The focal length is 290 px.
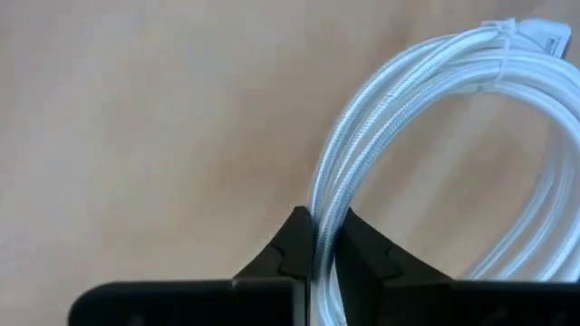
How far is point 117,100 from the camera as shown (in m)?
0.16

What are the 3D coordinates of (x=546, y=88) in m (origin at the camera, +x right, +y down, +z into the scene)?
(0.092, -0.028, 0.105)

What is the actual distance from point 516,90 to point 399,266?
8.8 centimetres

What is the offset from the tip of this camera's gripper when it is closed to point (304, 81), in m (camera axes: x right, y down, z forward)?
(-0.003, -0.067, 0.059)

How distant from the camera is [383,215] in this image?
199 millimetres

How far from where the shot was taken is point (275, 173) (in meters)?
0.18

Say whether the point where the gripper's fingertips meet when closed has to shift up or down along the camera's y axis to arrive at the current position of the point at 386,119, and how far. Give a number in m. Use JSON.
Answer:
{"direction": "up", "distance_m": 0.033}

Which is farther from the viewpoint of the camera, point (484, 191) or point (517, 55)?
point (484, 191)

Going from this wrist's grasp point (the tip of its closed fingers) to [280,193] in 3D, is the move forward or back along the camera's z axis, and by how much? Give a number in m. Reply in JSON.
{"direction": "forward", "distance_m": 0.075}

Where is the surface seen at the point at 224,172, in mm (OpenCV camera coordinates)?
(-41, 4, 176)

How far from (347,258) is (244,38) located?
0.13m

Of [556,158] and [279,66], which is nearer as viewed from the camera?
[556,158]

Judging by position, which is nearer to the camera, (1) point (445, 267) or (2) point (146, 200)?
(2) point (146, 200)

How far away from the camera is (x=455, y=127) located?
0.19 m

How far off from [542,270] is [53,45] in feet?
0.83

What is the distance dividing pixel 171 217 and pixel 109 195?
3.7cm

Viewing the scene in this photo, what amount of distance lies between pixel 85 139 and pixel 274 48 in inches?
4.53

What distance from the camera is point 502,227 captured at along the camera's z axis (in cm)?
21.7

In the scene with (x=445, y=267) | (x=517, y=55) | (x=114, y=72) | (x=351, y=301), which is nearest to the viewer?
(x=351, y=301)

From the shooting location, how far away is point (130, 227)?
176 mm

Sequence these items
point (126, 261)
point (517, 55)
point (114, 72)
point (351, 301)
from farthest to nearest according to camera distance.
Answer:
point (126, 261) → point (114, 72) → point (517, 55) → point (351, 301)

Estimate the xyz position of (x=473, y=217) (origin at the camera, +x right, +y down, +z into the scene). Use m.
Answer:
(0.131, 0.038, 0.211)

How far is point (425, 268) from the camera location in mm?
63

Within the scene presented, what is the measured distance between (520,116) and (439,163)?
0.207 feet

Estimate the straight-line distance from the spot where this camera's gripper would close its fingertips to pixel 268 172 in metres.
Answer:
0.08

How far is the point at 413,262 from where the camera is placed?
0.07 meters

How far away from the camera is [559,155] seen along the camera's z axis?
0.12 m
